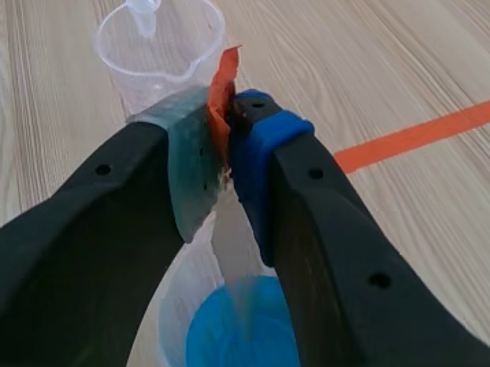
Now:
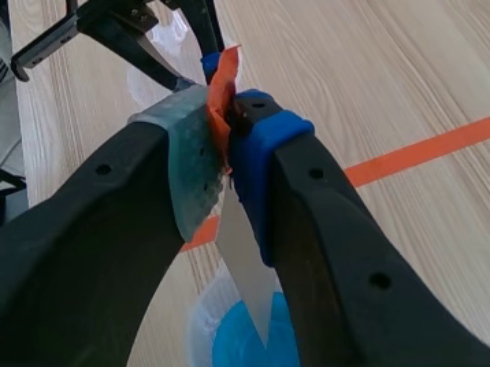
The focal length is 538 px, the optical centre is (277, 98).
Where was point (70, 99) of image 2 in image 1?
[29, 84]
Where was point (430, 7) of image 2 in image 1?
out of view
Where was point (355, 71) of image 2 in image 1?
[346, 56]
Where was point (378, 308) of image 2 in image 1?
on the gripper
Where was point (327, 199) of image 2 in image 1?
on the gripper
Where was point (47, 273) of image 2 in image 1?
on the gripper
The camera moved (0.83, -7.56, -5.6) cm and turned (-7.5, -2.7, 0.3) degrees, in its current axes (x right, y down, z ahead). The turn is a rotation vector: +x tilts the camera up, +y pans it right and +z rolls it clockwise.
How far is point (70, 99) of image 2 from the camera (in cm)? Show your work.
Same point in image 1: (29, 84)
Lens distortion: small
With the camera's turn undone = (29, 84) rotated by (7.5, 2.7, -0.3) degrees = (56, 15)
Disparity in y = 15 - 99 = -84 px
Pixels from centre = 15 - 98 = -83 px
Depth = (focal length · move down - pixels from centre · move ahead) / disparity = (538 · (-7.56) - (-83) · (-5.6)) / (-84) = (-4067.28 - 464.8) / (-84) = -4532.08 / (-84) = 54.0 cm
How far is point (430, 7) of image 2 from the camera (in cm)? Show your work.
Same point in image 1: out of view, so can't triangulate
Depth by eye ≈ 57.2 cm
